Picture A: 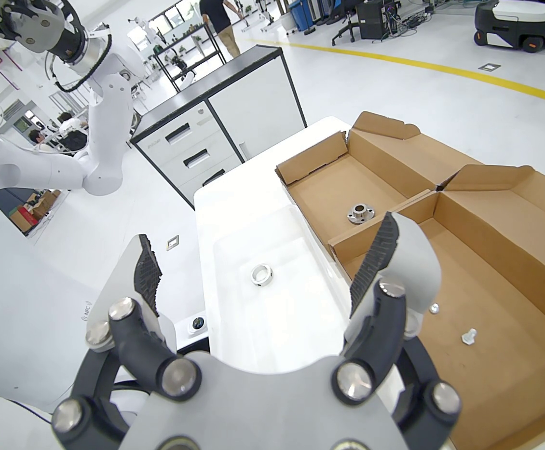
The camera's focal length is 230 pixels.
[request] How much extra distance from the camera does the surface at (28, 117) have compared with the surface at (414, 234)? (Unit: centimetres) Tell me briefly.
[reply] Depth difference is 446.6cm.
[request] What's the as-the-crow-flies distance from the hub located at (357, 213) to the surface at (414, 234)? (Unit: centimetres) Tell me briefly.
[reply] My estimate is 42.1cm.
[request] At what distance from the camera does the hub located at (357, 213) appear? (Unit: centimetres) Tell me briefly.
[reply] 49.2cm from the camera.
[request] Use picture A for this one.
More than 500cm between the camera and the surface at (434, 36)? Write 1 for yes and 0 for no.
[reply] 0
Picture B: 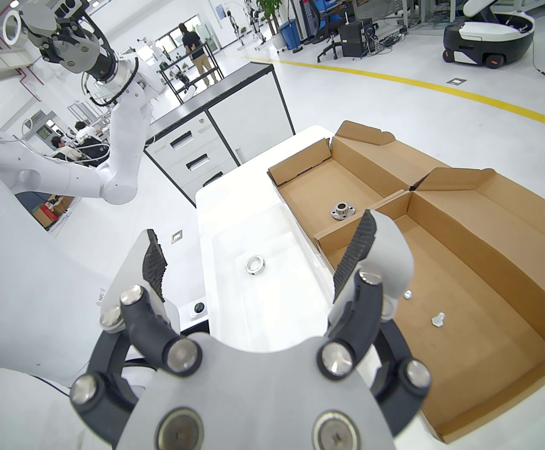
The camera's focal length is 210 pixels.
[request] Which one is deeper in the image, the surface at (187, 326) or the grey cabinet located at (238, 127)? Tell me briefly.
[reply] My answer is the grey cabinet located at (238, 127).
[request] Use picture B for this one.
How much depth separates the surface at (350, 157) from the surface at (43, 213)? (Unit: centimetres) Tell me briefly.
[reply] That's about 267.3cm.
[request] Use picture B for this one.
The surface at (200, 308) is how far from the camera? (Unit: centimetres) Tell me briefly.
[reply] Estimated at 85.9cm.
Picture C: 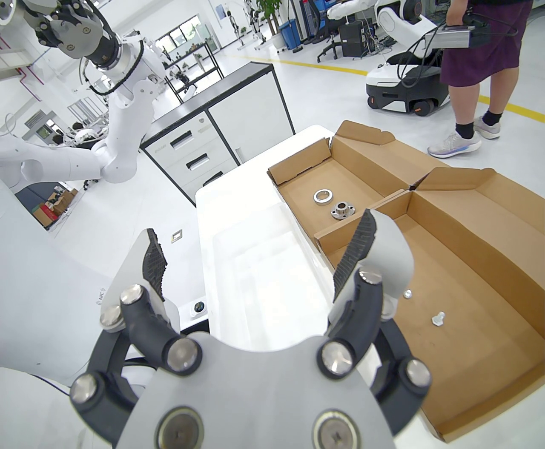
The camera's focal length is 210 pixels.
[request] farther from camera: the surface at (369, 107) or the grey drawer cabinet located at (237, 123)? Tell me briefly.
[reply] I think the surface at (369, 107).
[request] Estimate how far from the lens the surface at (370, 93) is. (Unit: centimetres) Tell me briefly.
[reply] I'd say 180.3cm.
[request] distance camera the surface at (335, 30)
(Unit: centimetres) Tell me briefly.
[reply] Somewhere near 330.5cm.
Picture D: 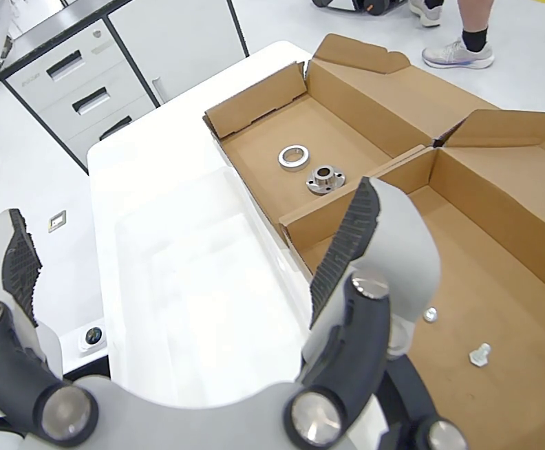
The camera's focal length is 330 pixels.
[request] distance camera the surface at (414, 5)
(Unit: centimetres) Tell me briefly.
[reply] Roughly 179.5cm from the viewpoint.
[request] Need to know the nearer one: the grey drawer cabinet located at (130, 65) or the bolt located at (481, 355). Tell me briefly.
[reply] The bolt.
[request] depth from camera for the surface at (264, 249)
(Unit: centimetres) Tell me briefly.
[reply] About 48.9cm from the camera.
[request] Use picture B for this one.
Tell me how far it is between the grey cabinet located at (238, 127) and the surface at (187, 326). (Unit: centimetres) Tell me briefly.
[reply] It's about 94.5cm.
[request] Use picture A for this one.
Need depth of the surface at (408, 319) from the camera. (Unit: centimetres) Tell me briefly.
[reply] Close to 7.7cm.
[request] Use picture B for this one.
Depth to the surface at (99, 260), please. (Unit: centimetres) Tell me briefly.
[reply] Around 209.2cm.
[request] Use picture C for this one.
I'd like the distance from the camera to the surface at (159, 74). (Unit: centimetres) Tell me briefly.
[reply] Roughly 43.0cm.
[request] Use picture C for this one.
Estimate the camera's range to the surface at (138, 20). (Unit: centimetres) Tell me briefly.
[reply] The camera is 431.8cm from the surface at (138, 20).
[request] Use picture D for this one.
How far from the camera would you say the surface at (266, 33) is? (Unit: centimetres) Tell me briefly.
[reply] Somewhere near 222.6cm.
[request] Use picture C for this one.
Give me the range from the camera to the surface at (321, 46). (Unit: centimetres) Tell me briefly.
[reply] I'd say 383.2cm.
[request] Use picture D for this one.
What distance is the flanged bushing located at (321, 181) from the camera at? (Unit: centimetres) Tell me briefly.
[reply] It's 51.7cm away.
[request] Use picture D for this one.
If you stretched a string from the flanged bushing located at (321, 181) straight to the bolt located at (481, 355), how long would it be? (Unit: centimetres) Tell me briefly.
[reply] 27.3cm
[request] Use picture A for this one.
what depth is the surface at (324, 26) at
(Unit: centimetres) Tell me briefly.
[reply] That's 410.0cm.
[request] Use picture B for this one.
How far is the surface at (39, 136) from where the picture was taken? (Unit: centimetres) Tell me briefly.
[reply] It's about 445.0cm away.
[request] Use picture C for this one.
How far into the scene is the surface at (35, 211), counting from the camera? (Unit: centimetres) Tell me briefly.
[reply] Somewhere near 317.6cm.
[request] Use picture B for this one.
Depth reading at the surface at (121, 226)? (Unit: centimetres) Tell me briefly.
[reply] 239.7cm.
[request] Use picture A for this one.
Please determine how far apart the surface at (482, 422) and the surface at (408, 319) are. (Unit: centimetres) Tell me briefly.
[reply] Close to 33.3cm.
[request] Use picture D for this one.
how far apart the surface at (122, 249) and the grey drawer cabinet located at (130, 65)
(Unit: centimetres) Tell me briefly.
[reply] Around 75.7cm, point to point.
